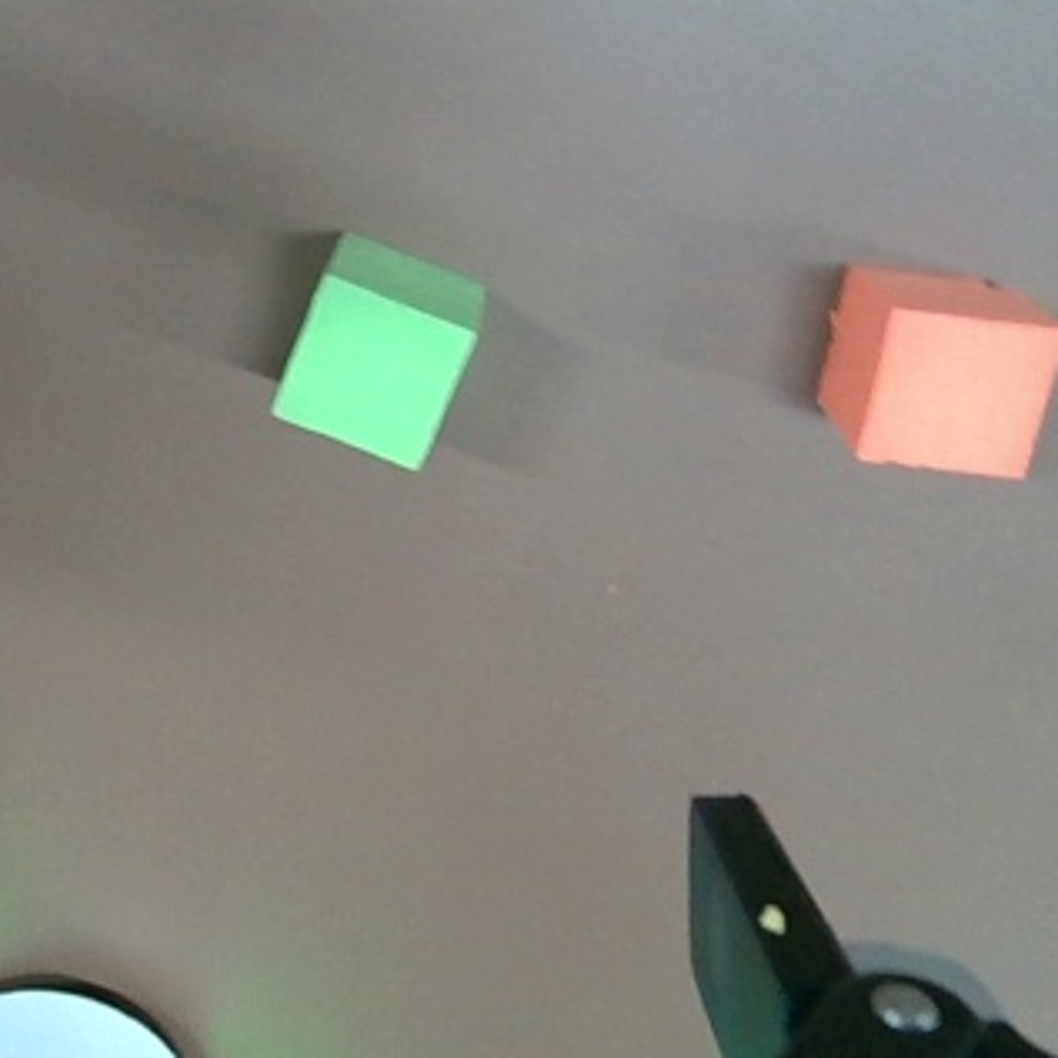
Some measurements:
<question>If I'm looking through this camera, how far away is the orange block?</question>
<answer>45.3 centimeters</answer>
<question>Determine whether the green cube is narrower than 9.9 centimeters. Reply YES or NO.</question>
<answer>YES</answer>
